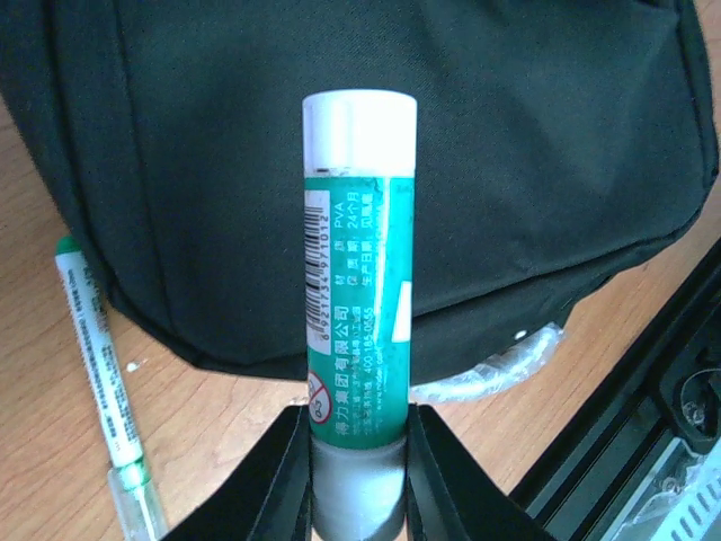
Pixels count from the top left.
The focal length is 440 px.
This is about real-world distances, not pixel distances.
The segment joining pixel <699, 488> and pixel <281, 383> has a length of 30.4 centimeters.
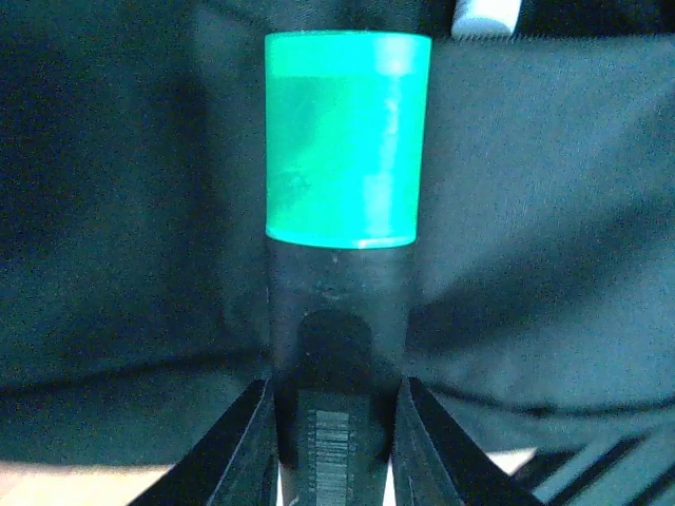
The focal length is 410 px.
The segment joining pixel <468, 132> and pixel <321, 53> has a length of 7.7 centimeters.
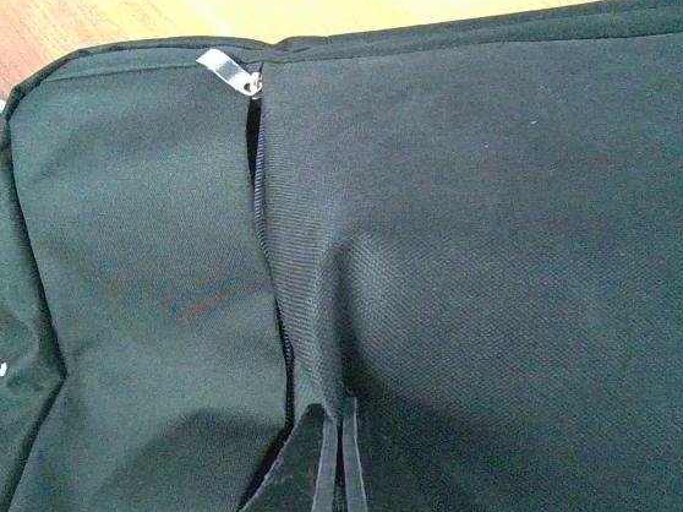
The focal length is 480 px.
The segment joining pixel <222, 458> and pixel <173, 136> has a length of 11.5 centimeters.
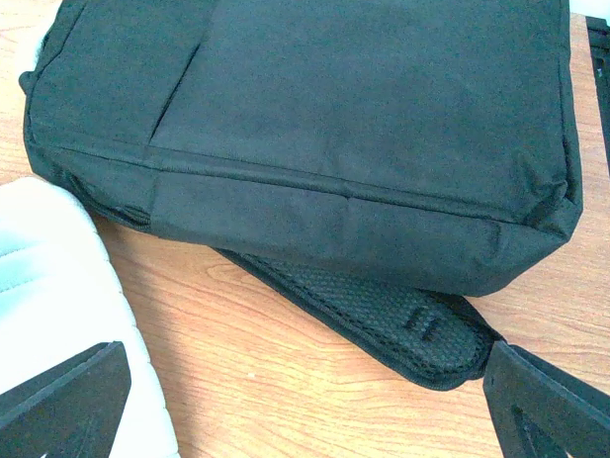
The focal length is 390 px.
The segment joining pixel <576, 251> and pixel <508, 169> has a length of 11.8 centimeters.
